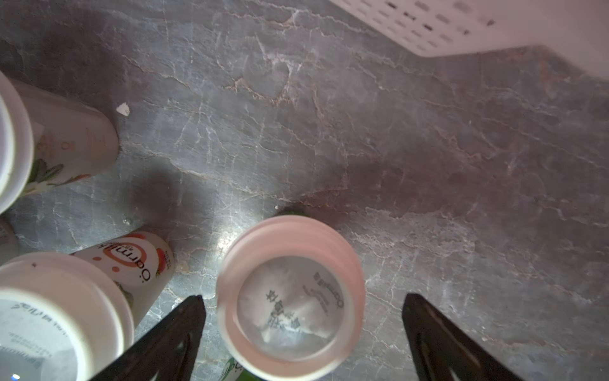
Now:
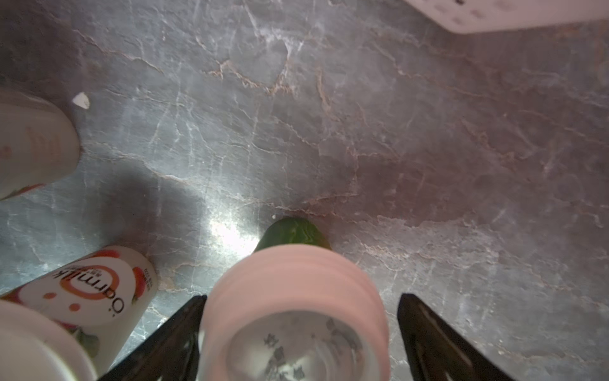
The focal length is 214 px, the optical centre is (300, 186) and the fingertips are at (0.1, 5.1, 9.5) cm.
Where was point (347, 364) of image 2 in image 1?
[333, 314]
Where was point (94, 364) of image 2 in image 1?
[132, 312]
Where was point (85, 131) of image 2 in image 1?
[124, 133]
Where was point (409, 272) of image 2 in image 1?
[395, 259]
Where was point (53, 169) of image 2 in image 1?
[99, 163]
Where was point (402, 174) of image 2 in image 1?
[386, 171]
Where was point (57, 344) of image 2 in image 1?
[108, 290]
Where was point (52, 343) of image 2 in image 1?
[104, 288]
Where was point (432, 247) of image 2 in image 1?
[415, 237]
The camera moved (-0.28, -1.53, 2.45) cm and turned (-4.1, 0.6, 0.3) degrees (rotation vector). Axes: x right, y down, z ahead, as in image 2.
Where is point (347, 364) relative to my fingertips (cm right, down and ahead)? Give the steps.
In image 1: (333, 314)
Lens distortion: small
With the camera's turn undone = (333, 314) rotated by (4.1, -0.6, -0.3) degrees = (330, 294)
Disparity in y = 294 - 364 = -70 px
Pixels from centre = 294 - 186 = 108 px
Depth = (focal length * move down - pixels from centre * move ahead) / disparity = (214 * (-1.53) - 108 * 2.45) / (-70) = (-327.42 - 264.6) / (-70) = -592.02 / (-70) = 8.5 cm
Right of the camera ≈ 1.9 cm
Down from the camera ≈ 6.6 cm
From the fingertips = (right, down, depth) - fingertips = (1.9, 6.6, 8.5) - (0.1, 5.1, 9.5) = (1.8, 1.5, -1.0) cm
Would the fingertips close on that exact spot? yes
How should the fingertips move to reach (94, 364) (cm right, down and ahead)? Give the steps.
In image 1: (132, 312)
Lens distortion: small
With the camera's turn undone = (132, 312) rotated by (4.1, -0.6, -0.3) degrees = (136, 294)
Disparity in y = 294 - 364 = -70 px
Pixels from centre = 294 - 186 = 108 px
Depth = (focal length * move down - pixels from centre * move ahead) / disparity = (214 * (-1.53) - 108 * 2.45) / (-70) = (-327.42 - 264.6) / (-70) = -592.02 / (-70) = 8.5 cm
Right of the camera ≈ -8.2 cm
Down from the camera ≈ 6.6 cm
From the fingertips = (right, down, depth) - fingertips = (-8.2, 6.6, 8.5) - (0.1, 5.1, 9.5) = (-8.3, 1.5, -1.0) cm
Would the fingertips close on that exact spot? no
